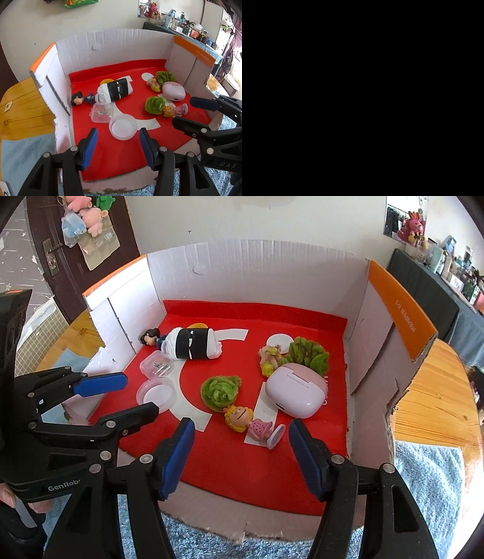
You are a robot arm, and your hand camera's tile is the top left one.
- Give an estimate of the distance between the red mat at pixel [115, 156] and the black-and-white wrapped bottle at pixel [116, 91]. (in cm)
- 10.2 centimeters
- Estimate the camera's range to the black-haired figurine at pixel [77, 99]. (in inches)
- 6.3 inches
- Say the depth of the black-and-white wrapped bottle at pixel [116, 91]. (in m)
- 0.166 meters
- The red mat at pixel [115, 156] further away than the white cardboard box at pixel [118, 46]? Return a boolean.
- false
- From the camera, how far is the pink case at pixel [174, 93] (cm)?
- 17.1 centimeters
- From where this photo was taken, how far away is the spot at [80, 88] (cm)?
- 19.9 centimeters
